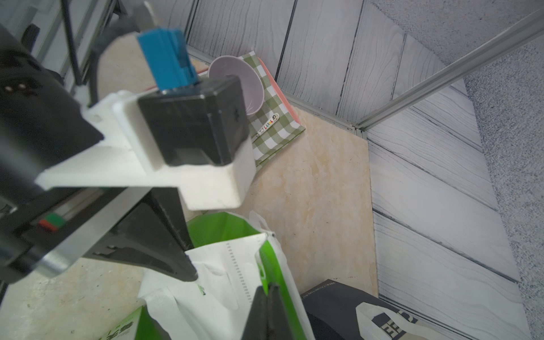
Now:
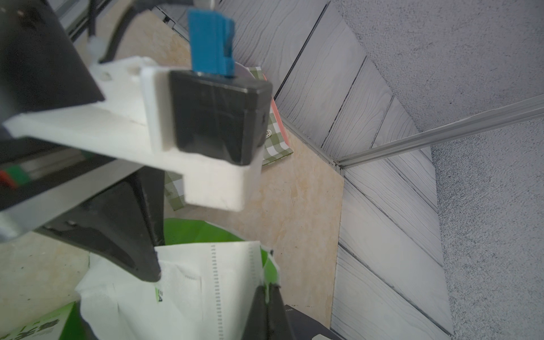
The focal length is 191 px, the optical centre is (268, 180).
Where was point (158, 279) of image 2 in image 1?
[196, 277]
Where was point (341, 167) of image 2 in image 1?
[362, 130]
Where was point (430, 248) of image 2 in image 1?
[479, 193]
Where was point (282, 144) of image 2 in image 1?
[292, 123]
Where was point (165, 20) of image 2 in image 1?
hidden
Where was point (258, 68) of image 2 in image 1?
[252, 53]
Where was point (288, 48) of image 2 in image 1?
[277, 21]
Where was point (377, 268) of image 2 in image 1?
[419, 226]
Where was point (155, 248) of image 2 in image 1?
[186, 252]
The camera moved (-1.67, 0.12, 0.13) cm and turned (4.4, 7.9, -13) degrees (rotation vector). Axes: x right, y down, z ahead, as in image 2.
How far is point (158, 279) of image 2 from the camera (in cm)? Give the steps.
In image 1: (196, 277)
Lens distortion: small, but non-square pixels can throw off triangulation
Depth ≈ 13.2 cm
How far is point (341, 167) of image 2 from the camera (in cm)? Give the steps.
In image 1: (362, 130)
Lens distortion: small
Corrected for the turn = (362, 130) rotated by (-4.4, -7.9, 13) degrees = (337, 166)
Parallax in x = 337 − 341 = -4 px, too small to triangulate
Depth ≈ 68.1 cm
